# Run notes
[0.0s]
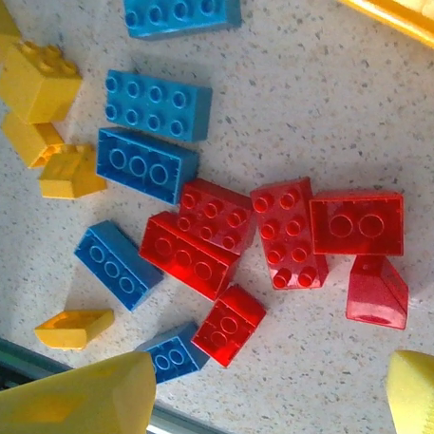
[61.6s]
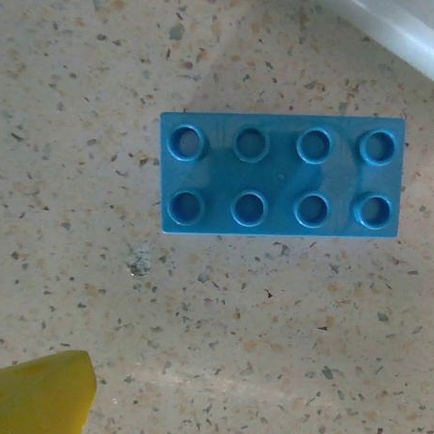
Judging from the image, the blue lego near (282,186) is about 6.2 cm long.
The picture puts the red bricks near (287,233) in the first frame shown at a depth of 21.6 cm.
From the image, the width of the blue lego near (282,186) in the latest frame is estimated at 3.1 cm.
